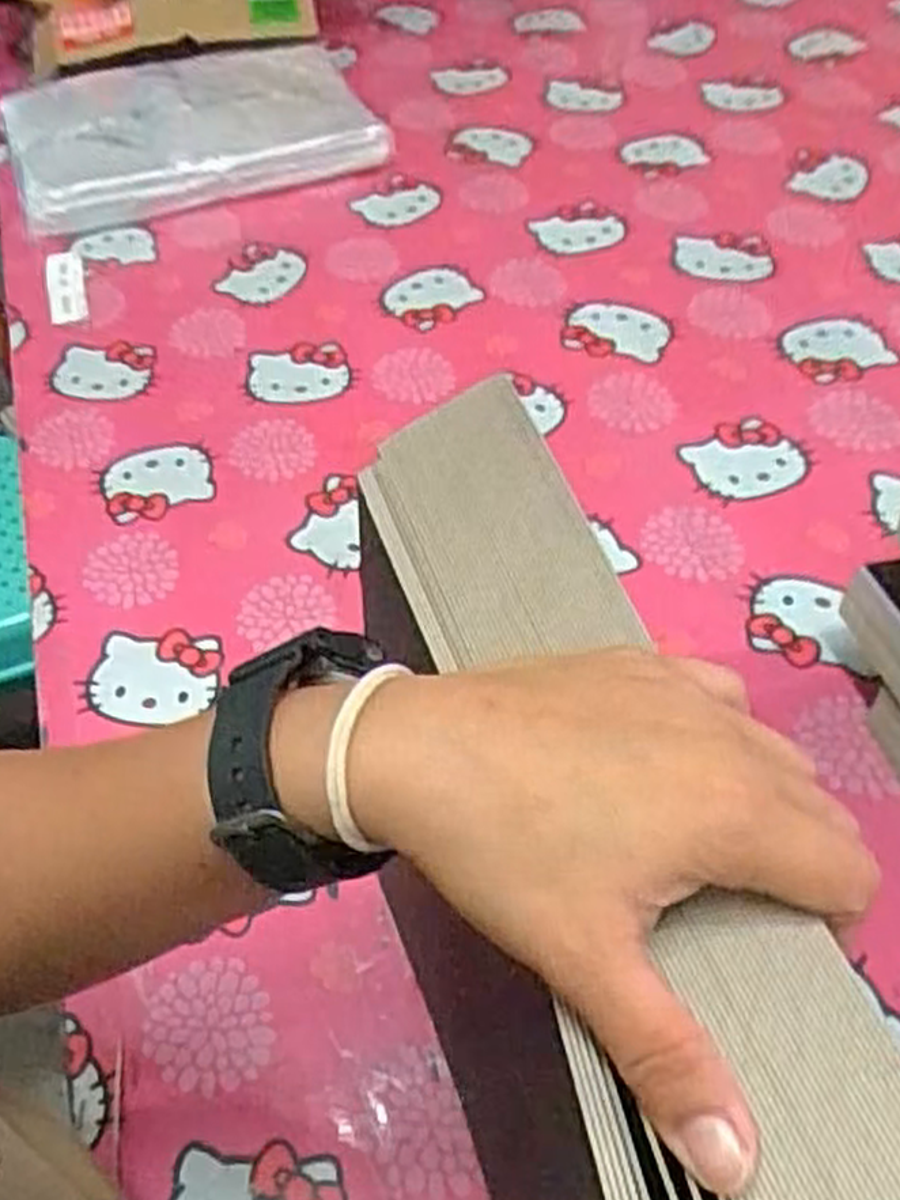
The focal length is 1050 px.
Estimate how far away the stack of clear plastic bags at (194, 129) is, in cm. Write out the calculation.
Endpoints: (20, 200), (380, 119)
Physical size ≈ 35.1 cm
Size in pixels = √((380 − 20)² + (200 − 119)²) = 369 px
Depth = focal length × physical size ÷ size in pixels = 1050 × 35.1 ÷ 369 = 99.9 cm
